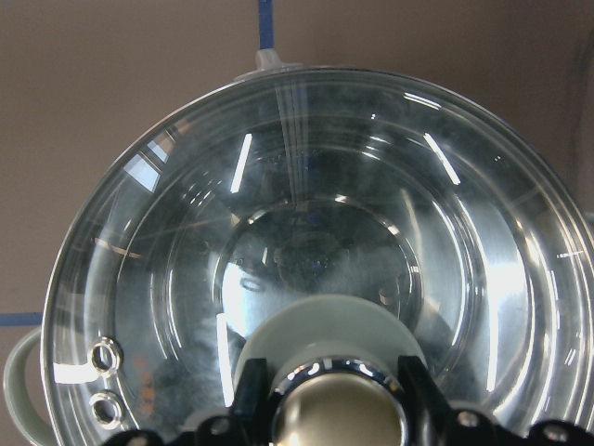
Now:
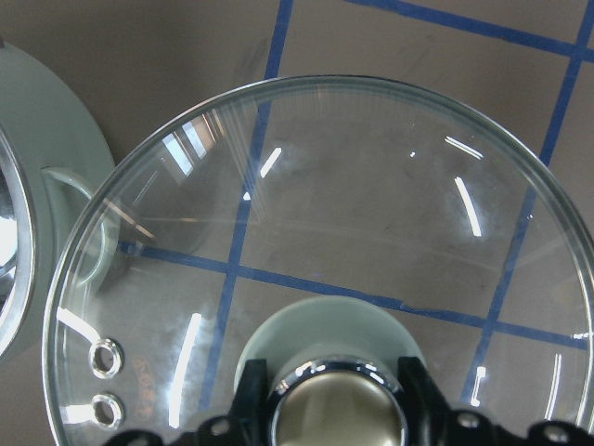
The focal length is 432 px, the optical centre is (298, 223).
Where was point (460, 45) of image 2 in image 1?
out of view
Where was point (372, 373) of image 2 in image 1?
moved
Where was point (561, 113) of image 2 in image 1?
out of view
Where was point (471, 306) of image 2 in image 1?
out of view
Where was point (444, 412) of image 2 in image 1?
on the gripper
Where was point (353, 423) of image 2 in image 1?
moved
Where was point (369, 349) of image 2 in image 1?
moved
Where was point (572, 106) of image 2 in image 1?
out of view
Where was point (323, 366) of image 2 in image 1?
moved
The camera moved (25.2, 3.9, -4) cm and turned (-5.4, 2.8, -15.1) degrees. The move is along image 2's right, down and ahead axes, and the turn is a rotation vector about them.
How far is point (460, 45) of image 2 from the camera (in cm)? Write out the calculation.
Same point in image 1: out of view, so can't triangulate
Depth ≈ 34.2 cm
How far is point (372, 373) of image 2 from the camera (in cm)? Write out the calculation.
Same point in image 1: it moved, so can't triangulate
Depth ≈ 13.2 cm
